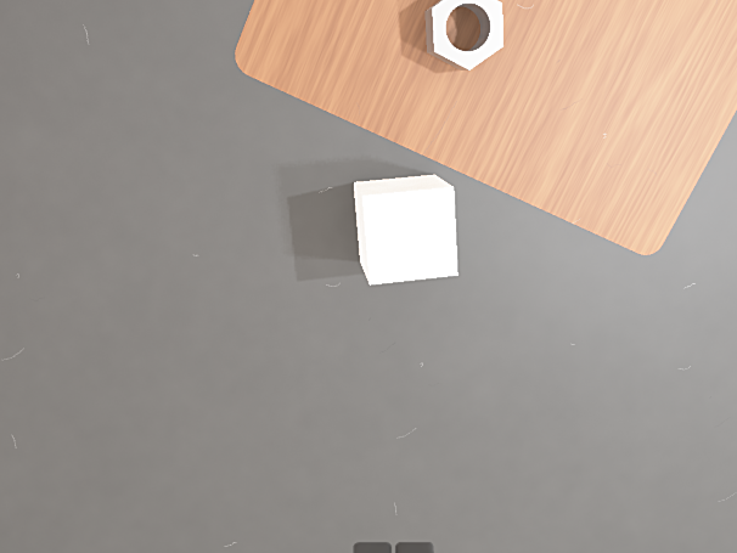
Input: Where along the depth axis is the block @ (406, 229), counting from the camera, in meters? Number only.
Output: 0.374
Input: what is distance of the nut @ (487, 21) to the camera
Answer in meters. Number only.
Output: 0.382
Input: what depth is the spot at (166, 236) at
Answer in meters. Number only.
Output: 0.409
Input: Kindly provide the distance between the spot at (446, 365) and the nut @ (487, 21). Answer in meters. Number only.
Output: 0.210
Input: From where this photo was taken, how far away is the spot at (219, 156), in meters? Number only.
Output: 0.400
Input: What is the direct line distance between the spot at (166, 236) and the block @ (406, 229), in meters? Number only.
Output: 0.143
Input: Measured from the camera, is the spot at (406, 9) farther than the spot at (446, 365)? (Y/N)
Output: N
